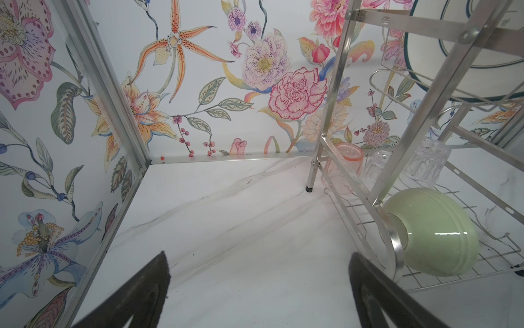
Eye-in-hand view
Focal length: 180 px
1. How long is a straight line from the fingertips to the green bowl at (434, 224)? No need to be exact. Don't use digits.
two hundred sixty-three millimetres
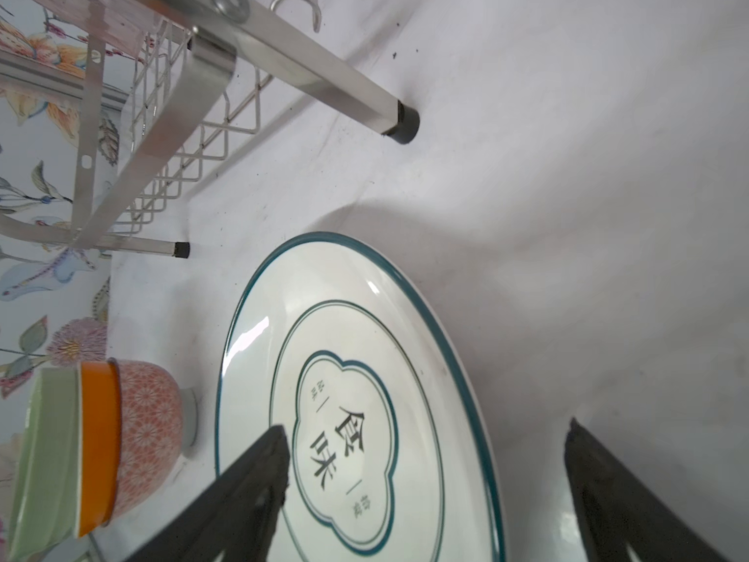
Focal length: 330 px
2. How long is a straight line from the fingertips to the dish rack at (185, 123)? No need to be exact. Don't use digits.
one hundred thirty-three millimetres
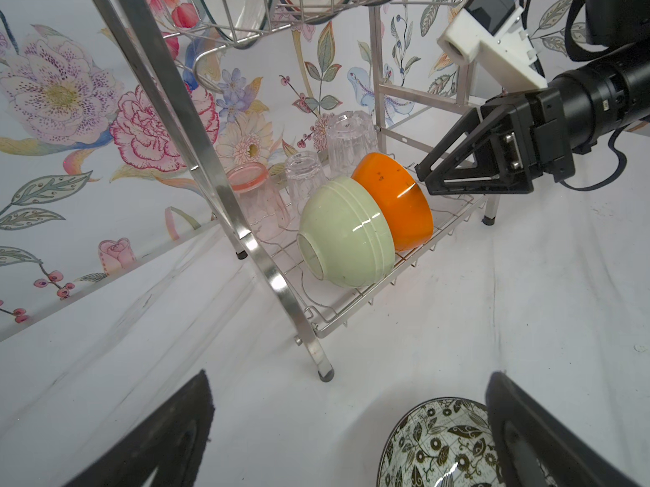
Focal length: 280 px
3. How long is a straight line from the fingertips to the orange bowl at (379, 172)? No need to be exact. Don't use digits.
two hundred twenty-one millimetres
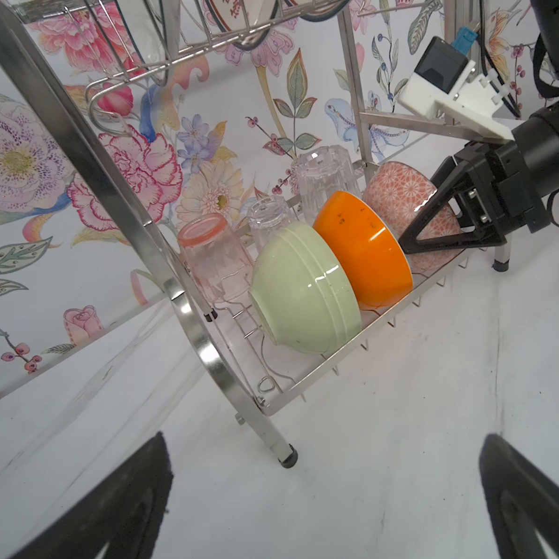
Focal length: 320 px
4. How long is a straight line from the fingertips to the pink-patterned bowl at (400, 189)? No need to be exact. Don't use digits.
two hundred thirty-five millimetres
